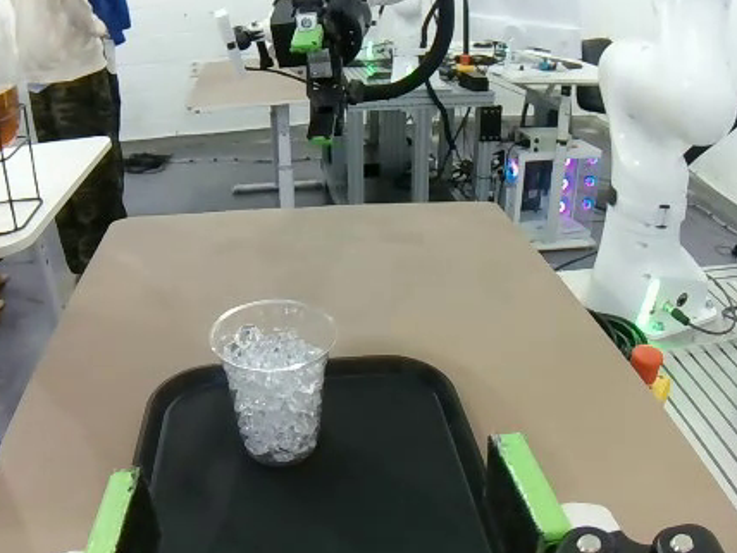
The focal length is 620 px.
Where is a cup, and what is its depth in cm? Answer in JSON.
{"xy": [271, 345], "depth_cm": 45.3}
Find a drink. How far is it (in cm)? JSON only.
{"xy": [0, 126], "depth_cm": 80.4}
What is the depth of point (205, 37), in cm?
389.8
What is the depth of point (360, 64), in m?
2.837
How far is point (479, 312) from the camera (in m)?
0.667
